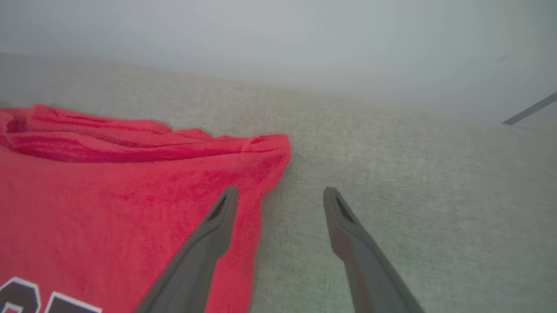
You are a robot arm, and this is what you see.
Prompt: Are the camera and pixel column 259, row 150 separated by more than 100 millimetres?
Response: Yes

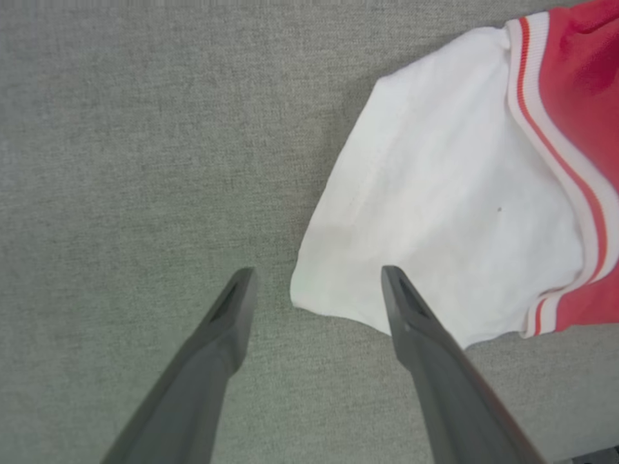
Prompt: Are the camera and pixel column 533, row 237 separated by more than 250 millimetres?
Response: No

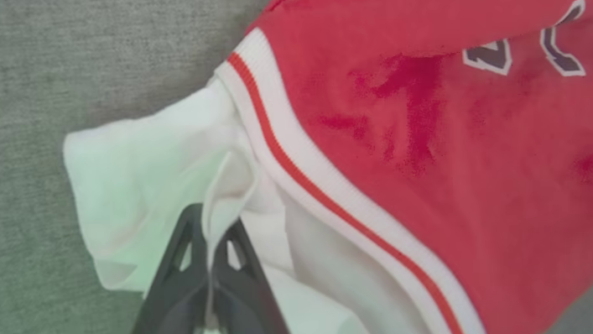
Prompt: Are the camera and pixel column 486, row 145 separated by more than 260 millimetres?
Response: No

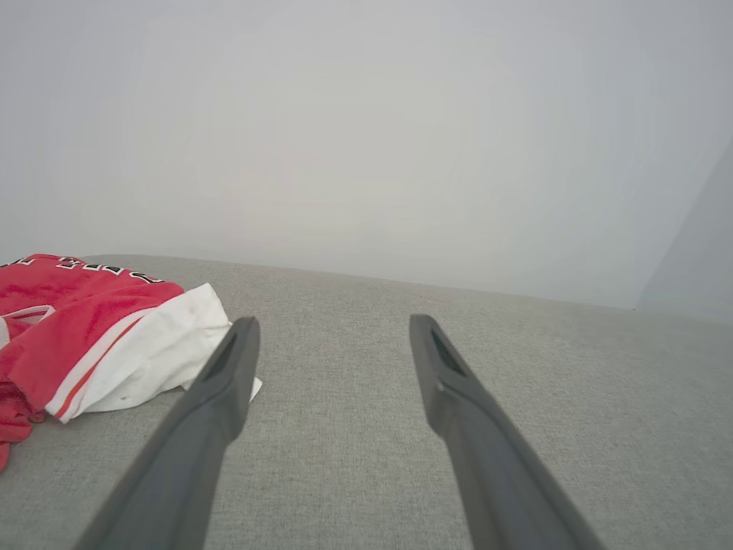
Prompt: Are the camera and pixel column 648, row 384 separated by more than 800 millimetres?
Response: No

